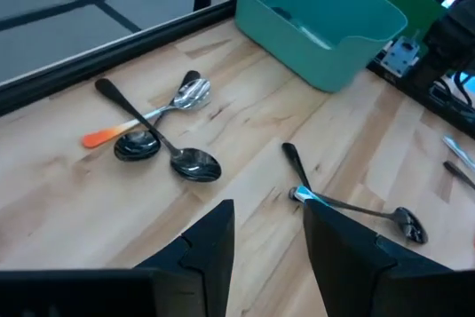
<question>Does the dark spoon @ (137, 146) appear on the right-hand side relative to the gripper?</question>
<answer>no</answer>
<question>how far is the dark spoon @ (137, 146) in front of gripper along the direction its pointing
(Unit: cm) A rough figure will do. Digits only.</question>
<answer>20</answer>
